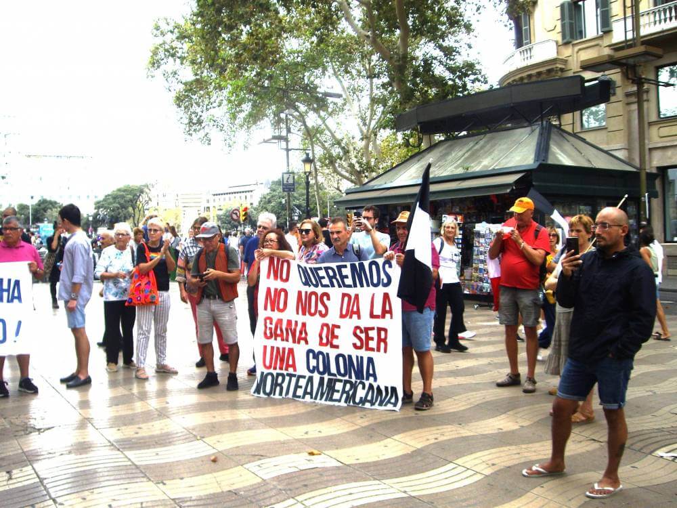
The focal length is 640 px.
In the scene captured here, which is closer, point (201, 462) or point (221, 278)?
point (201, 462)

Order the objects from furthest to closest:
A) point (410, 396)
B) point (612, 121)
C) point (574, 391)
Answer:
point (612, 121) → point (410, 396) → point (574, 391)

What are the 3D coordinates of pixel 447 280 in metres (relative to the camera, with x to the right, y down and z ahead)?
(1.61, 0.40, 9.51)

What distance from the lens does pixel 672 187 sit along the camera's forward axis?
2361cm

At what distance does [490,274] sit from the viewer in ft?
30.1

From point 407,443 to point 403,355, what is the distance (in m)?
1.38

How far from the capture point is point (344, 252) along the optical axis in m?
6.59

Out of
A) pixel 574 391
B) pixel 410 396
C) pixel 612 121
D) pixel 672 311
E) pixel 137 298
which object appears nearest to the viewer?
pixel 574 391

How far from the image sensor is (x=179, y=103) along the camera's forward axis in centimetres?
2741

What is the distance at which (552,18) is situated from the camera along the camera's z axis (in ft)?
90.0

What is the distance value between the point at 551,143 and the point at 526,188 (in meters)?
1.93

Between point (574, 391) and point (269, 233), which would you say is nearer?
point (574, 391)

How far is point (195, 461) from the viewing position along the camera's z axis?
15.4ft

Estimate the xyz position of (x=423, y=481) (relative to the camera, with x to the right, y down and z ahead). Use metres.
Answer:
(0.57, 1.53, 4.30)

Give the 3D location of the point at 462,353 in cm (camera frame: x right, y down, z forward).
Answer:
(171, 138, 884)

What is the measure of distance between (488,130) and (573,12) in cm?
1290

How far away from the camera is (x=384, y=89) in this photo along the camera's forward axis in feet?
79.4

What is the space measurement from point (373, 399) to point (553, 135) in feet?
37.3

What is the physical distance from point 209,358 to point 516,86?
11246 mm

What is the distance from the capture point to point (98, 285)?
22.1m

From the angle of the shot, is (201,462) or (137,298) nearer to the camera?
(201,462)

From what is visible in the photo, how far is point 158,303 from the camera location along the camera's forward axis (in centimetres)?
782

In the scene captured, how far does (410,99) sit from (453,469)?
18.3 m
